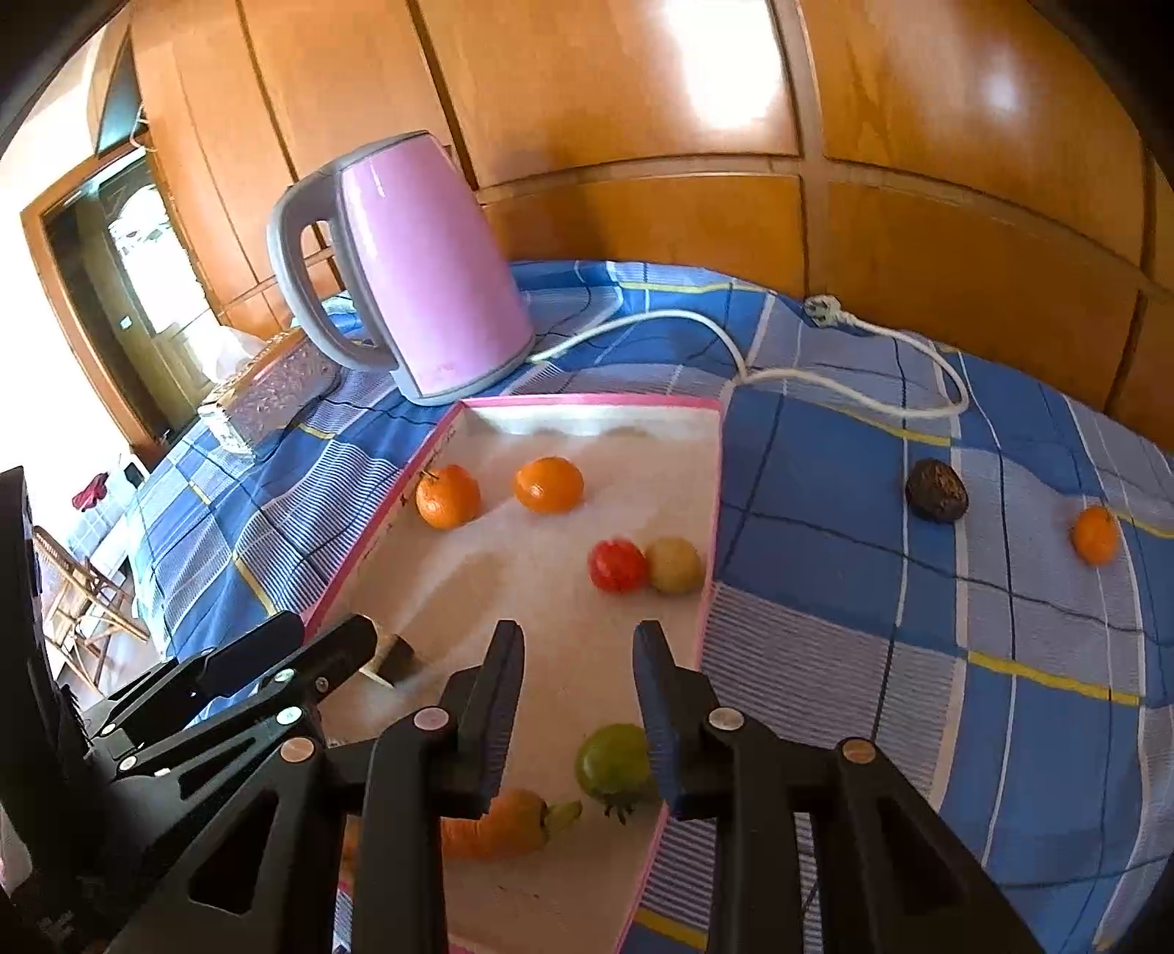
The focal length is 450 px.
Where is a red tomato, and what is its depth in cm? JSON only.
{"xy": [618, 563], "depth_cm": 20.0}
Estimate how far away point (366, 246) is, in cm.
27.7
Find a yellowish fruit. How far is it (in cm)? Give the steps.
Position in the image: (674, 563)
Endpoints: (673, 536), (677, 595)
Size in the image = sqrt((677 - 673)**2 + (595 - 536)**2) = 59 px
Real size ~ 2.7 cm
Depth = focal length * real size / size in the image = 450 * 2.7 / 59 = 20.6 cm
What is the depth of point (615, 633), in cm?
20.2
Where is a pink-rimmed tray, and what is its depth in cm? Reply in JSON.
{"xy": [707, 579], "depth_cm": 18.0}
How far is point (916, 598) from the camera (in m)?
0.18
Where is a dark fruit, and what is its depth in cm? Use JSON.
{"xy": [936, 489], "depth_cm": 19.6}
